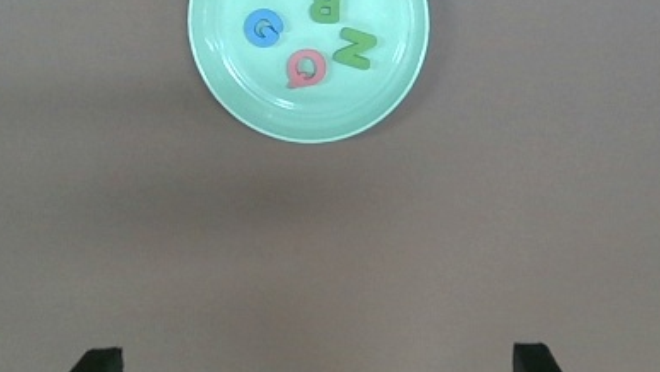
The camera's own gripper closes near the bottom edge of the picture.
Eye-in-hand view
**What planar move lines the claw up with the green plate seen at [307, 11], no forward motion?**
0.031 m left / 0.103 m up

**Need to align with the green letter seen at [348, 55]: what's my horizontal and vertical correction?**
0.003 m right / 0.065 m up

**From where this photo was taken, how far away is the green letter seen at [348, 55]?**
0.567 m

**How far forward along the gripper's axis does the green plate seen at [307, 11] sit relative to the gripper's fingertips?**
0.413 m

